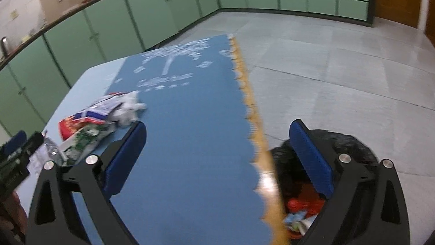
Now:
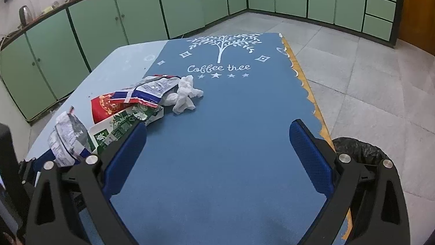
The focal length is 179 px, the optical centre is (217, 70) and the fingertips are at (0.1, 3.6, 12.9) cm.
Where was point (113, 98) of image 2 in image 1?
[74, 119]
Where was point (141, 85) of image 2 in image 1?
[94, 105]
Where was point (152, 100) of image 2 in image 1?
[100, 118]
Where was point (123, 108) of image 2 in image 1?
[82, 126]
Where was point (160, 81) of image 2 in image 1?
[110, 99]
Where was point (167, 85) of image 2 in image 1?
[114, 103]
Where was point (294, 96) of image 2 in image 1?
[231, 99]
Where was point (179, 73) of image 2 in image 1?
[130, 89]
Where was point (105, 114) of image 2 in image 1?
[70, 132]
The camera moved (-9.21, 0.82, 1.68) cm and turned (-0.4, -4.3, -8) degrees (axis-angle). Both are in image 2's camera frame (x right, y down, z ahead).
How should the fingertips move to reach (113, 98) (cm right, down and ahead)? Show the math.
In image 1: (74, 119)
Lens distortion: too large to triangulate
Depth by eye ≈ 24.5 cm
Right of the camera ≈ -16.4 cm
Down from the camera ≈ 4.4 cm
Offset = (right, down, depth) - fingertips = (-16.4, 4.4, 24.5) - (0.1, 3.6, 12.9) = (-16.5, 0.8, 11.6) cm
Between the fingers? no
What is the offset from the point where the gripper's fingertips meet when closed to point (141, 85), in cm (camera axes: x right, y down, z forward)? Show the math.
In image 1: (94, 105)
Lens distortion: too large to triangulate
Depth by eye ≈ 25.8 cm
Right of the camera ≈ -11.8 cm
Down from the camera ≈ 2.3 cm
Offset = (right, down, depth) - fingertips = (-11.8, 2.3, 25.8) - (0.1, 3.6, 12.9) = (-11.9, -1.3, 12.9) cm
Between the fingers? no
